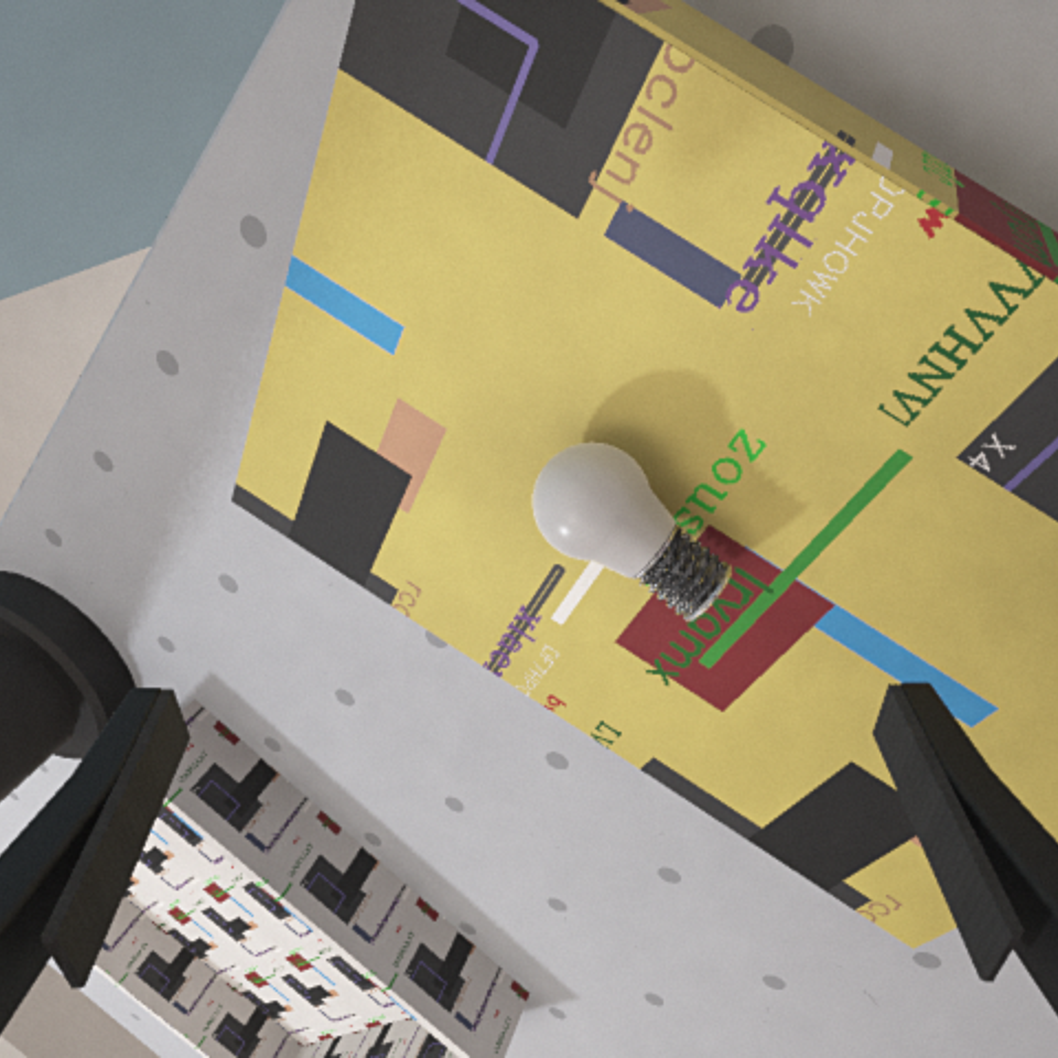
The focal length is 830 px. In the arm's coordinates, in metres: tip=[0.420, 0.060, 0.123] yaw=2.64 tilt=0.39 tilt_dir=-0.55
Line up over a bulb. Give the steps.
Bulb: at (624, 527)
Spot straight below the gripper: (609, 565)
Offset right in the image ≈ 0.002 m
Offset up in the image ≈ 0.008 m
Image right, in the arm's axes = (cos(yaw), sin(yaw)) = (cos(2.64), sin(2.64)) = (-0.877, 0.481)
Image up, in the arm's axes = (-sin(yaw), cos(yaw)) = (-0.481, -0.877)
Move = offset right * image right + offset up * image up = 0.002 * (-0.877, 0.481) + 0.008 * (-0.481, -0.877) = (-0.006, -0.006) m
New position = tip + move = (0.420, 0.060) + (-0.006, -0.006) = (0.414, 0.054) m
Length of the move = sqrt((-0.006)^2 + (-0.006)^2) = 0.008 m
Lined up already (within 0.02 m)? 0.008 < 0.02, so yes
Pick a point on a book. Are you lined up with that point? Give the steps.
Book: at (818, 446)
Spot straight below the gripper: (609, 565)
Offset right in the image ≈ 0.031 m
Offset up in the image ≈ 0.022 m
Image right, in the arm's axes = (cos(yaw), sin(yaw)) = (cos(2.64), sin(2.64)) = (-0.877, 0.481)
Image up, in the arm's axes = (-sin(yaw), cos(yaw)) = (-0.481, -0.877)
Move = offset right * image right + offset up * image up = 0.031 * (-0.877, 0.481) + 0.022 * (-0.481, -0.877) = (-0.038, -0.004) m
New position = tip + move = (0.420, 0.060) + (-0.038, -0.004) = (0.382, 0.056) m
Length of the move = sqrt((-0.038)^2 + (-0.004)^2) = 0.038 m
Lined up (within 0.02 m)? 0.038 >= 0.02, so no
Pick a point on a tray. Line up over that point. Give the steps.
Tray: at (270, 962)
Spot straight below the gripper: (609, 565)
Offset right in the image ≈ -0.190 m
Offset up in the image ≈ -0.353 m
Image right, in the arm's axes = (cos(yaw), sin(yaw)) = (cos(2.64), sin(2.64)) = (-0.877, 0.481)
Image up, in the arm's axes = (-sin(yaw), cos(yaw)) = (-0.481, -0.877)
Move = offset right * image right + offset up * image up = -0.190 * (-0.877, 0.481) + (-0.353) * (-0.481, -0.877) = (0.336, 0.218) m
New position = tip + move = (0.420, 0.060) + (0.336, 0.218) = (0.756, 0.278) m
Length of the move = sqrt(0.336^2 + 0.218^2) = 0.401 m
Lined up already (within 0.02 m)? 0.401 >= 0.02, so no
